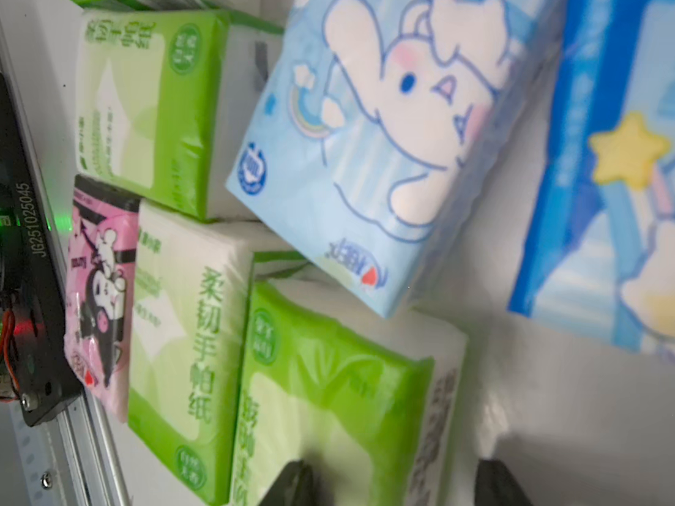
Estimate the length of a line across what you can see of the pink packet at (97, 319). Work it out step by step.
Real span ~ 7.0 cm
Edges: (93, 394), (106, 184)
Span in pixels = sqrt((106 - 93)**2 + (394 - 184)**2) = 210 px
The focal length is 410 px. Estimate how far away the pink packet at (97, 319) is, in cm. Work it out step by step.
Depth = focal length * real span / span in pixels = 410 * 7.0 / 210 = 13.7 cm
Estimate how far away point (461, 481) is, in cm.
10.1
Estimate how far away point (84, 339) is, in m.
0.148
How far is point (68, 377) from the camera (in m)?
0.215
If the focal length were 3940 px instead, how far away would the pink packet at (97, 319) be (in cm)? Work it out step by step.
Depth = focal length * real span / span in pixels = 3940 * 7.0 / 210 = 131.3 cm
